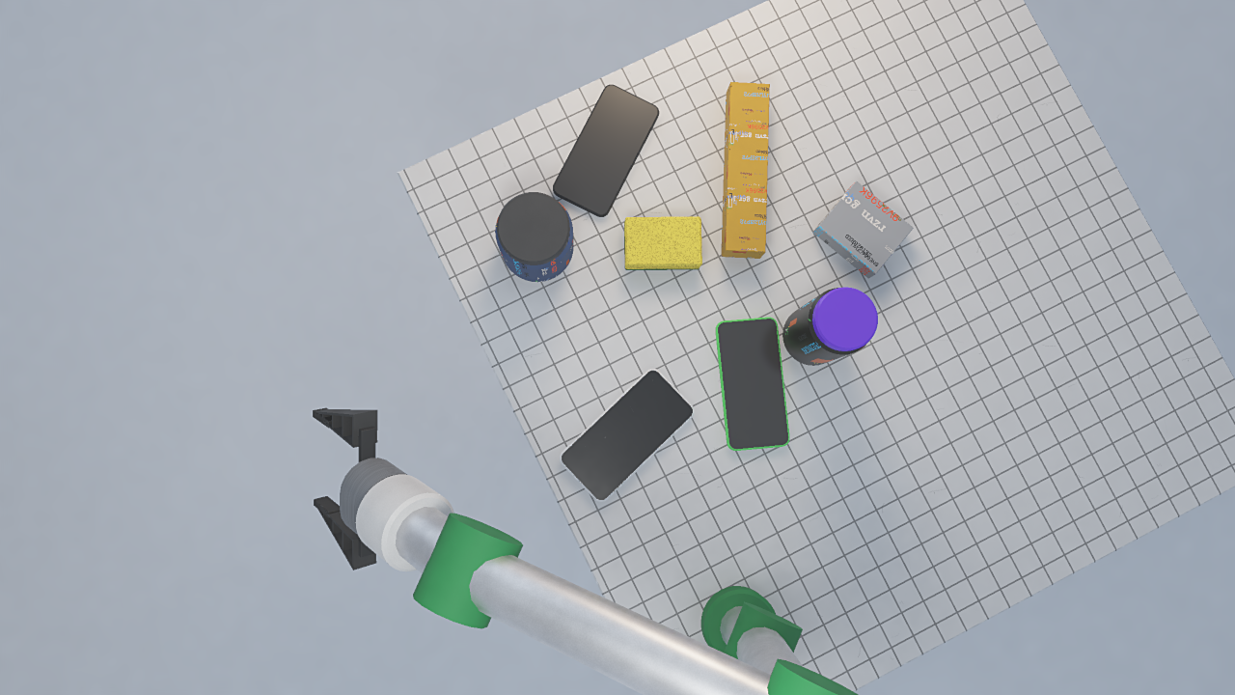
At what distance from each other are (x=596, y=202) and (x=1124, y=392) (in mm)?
658

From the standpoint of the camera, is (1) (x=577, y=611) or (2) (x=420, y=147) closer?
(1) (x=577, y=611)

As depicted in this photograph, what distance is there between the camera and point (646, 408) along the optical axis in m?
1.072

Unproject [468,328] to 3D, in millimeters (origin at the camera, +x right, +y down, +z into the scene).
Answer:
(-310, -39, 1956)

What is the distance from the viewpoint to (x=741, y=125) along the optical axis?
108.4 cm

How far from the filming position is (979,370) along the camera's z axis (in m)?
1.100

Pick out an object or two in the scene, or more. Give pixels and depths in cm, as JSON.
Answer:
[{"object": "jar", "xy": [830, 326], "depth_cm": 94.6}]

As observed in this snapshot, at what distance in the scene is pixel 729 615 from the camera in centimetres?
100.3

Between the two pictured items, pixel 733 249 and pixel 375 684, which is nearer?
pixel 733 249

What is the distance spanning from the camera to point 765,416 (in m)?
1.076

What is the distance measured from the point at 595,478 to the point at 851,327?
330 millimetres

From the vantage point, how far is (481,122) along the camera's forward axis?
2006 mm

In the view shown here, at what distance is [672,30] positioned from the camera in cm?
204.4

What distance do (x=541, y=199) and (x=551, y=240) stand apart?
0.046 metres

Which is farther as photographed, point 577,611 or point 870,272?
point 870,272

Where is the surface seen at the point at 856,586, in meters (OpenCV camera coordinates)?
(0.271, 0.271, 1.067)

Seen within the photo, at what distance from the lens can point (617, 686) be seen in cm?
188.9

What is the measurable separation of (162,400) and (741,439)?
53.63 inches
